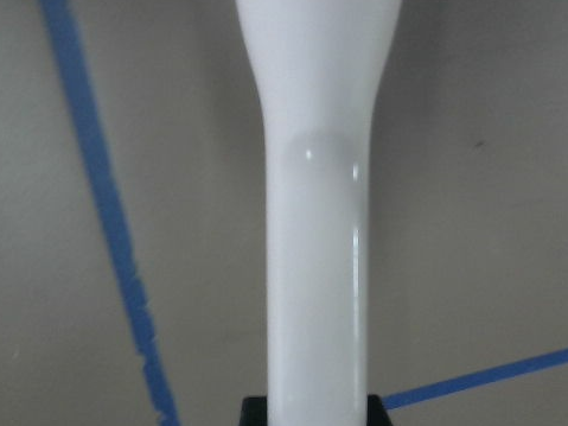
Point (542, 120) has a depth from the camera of 9.4 in.
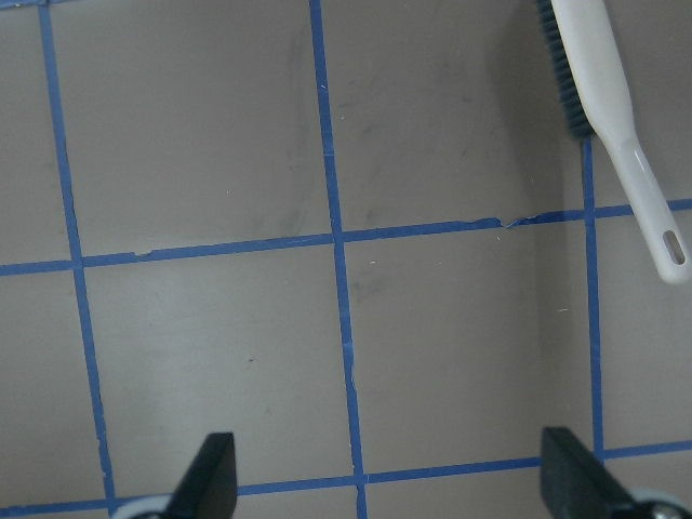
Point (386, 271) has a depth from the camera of 18.8 in.
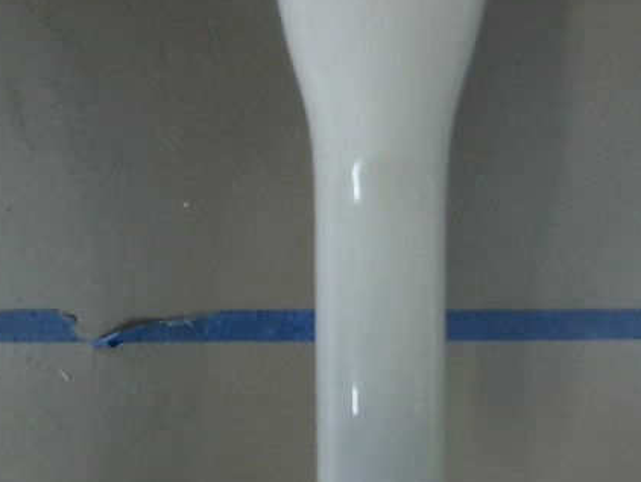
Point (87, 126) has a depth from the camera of 7.0 in.
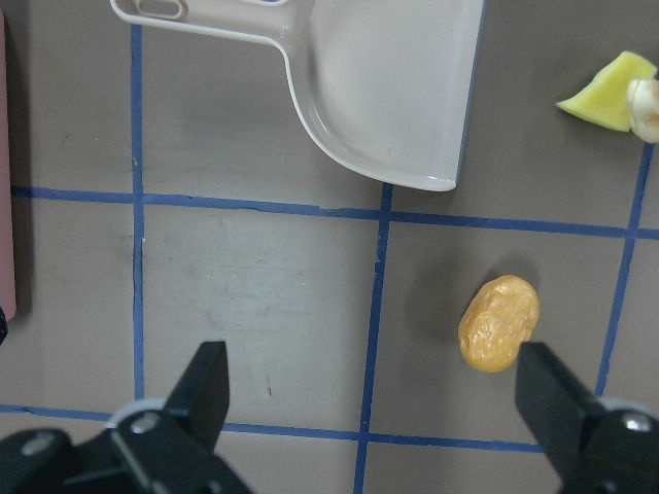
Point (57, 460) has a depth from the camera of 3.6 in.
